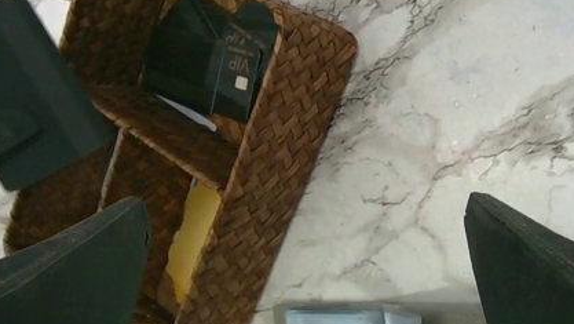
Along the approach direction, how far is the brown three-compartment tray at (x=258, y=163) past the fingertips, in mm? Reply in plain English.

The approach-axis offset between the TCP and the brown three-compartment tray at (x=258, y=163) is 110 millimeters.

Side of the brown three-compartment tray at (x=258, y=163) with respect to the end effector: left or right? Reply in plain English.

To bring the tool in line with the brown three-compartment tray at (x=258, y=163), nudge it left.

